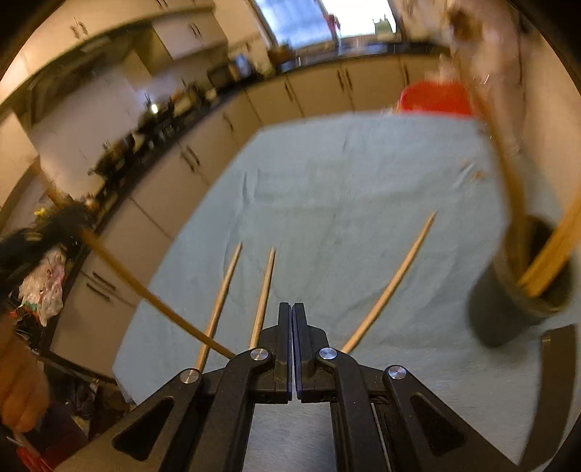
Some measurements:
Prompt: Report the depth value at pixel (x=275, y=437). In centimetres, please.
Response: 15.4 cm

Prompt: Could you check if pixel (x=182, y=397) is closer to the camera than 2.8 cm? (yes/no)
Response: no

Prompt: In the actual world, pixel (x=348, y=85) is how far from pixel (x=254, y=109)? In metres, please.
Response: 0.733 m

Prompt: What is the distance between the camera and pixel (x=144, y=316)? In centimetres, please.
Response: 31.2 cm

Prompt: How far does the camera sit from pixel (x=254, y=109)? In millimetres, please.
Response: 1437 mm

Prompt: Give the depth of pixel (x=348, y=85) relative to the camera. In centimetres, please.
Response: 106.3 cm

